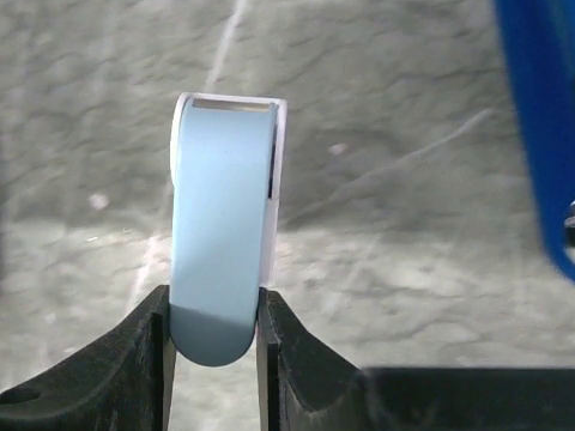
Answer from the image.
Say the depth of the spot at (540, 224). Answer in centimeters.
The camera is 17 cm from the spot at (540, 224).
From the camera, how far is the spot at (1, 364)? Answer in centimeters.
It's 25 cm away.
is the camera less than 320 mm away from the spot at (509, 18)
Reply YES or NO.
YES.
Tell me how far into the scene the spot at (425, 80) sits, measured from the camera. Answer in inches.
Approximately 6 in.
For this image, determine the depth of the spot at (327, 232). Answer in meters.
Approximately 0.19 m.
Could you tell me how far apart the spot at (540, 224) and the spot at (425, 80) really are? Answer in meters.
About 0.06 m apart.
